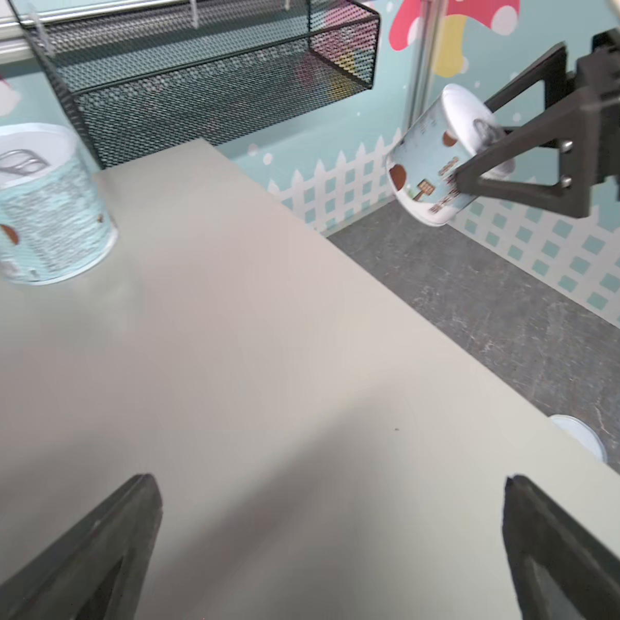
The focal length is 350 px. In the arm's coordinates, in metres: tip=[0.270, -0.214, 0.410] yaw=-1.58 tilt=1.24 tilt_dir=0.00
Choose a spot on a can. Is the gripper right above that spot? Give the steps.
Can: at (9, 177)
Going straight down, the gripper lands at: (326, 545)
Gap right in the picture ≈ -0.170 m
Gap up in the picture ≈ 0.145 m
Picture right, in the arm's axes = (cos(yaw), sin(yaw)) = (cos(-1.58), sin(-1.58)) = (-0.009, -1.000)
Picture up, in the arm's axes = (-sin(yaw), cos(yaw)) = (1.000, -0.009)
Move = gap right * picture right + gap up * picture up = -0.170 * (-0.009, -1.000) + 0.145 * (1.000, -0.009) = (0.147, 0.169) m
Goal = tip + move = (0.270, -0.214) + (0.147, 0.169) = (0.417, -0.045) m
Length of the move = sqrt(0.147^2 + 0.169^2) = 0.224 m
Lined up (within 0.02 m)? 0.224 >= 0.02, so no
